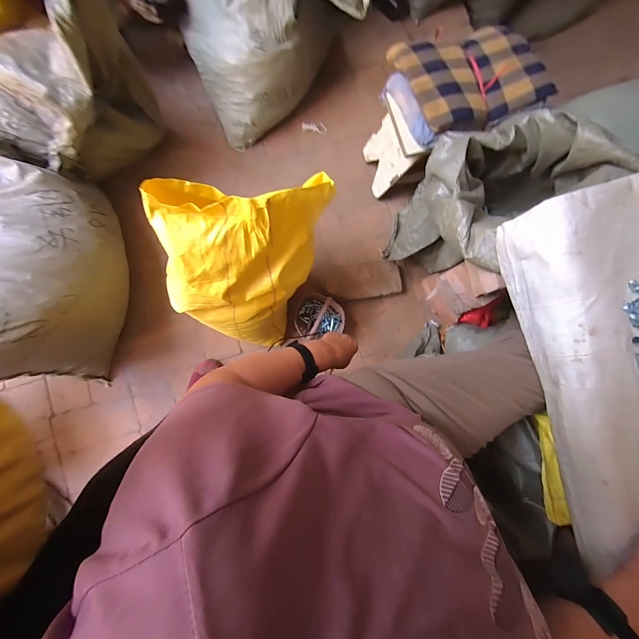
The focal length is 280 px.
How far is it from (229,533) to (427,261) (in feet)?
2.810

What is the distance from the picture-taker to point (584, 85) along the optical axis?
115.2cm

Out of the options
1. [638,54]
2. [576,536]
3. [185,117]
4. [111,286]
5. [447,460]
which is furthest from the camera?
[638,54]

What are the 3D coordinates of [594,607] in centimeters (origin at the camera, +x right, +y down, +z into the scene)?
(34.8, 36.5, 35.3)

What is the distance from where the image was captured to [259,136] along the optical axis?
880 mm

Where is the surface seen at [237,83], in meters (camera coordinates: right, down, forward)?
(-0.222, -0.636, 0.753)

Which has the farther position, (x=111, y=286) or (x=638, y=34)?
(x=638, y=34)

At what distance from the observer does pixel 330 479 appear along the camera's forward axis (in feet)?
0.721

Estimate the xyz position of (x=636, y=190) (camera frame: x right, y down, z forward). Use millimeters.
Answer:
(473, -192, 416)

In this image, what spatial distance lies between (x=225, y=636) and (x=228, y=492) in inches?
2.32

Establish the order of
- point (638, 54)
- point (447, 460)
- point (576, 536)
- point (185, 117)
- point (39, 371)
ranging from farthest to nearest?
point (638, 54), point (185, 117), point (39, 371), point (576, 536), point (447, 460)

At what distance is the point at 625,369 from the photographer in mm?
404

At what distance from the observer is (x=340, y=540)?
7.21 inches

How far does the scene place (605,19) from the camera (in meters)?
1.084

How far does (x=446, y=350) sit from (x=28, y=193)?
114.1 cm

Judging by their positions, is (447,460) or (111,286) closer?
(447,460)

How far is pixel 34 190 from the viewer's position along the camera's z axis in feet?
2.125

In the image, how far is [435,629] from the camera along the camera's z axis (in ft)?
0.562

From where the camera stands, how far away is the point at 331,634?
14.1 centimetres

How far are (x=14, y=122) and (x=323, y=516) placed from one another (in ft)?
3.363

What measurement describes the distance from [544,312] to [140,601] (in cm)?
54.0

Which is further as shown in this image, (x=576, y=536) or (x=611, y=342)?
(x=576, y=536)

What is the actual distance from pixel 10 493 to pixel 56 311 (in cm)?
40.8
